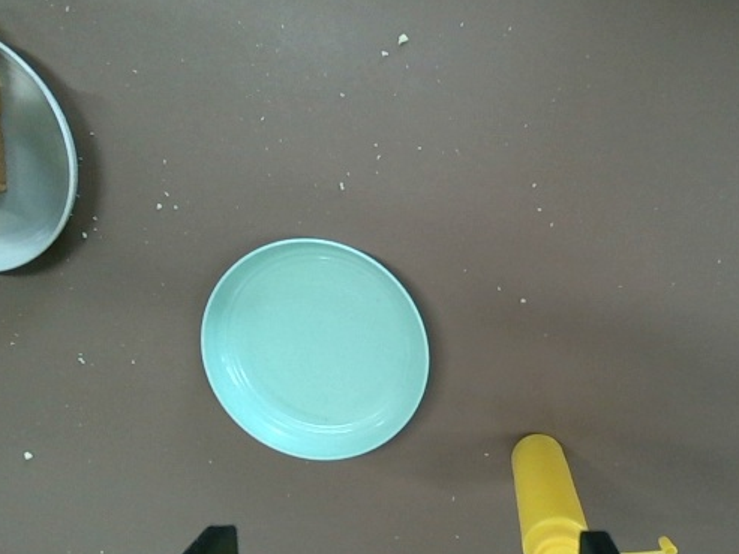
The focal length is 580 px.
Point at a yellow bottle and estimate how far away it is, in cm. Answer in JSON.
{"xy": [549, 508], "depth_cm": 41.6}
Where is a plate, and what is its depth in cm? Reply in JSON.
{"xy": [314, 333], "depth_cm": 51.5}
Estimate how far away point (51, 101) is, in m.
0.456
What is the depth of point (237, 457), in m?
0.560
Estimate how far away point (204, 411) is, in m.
0.549
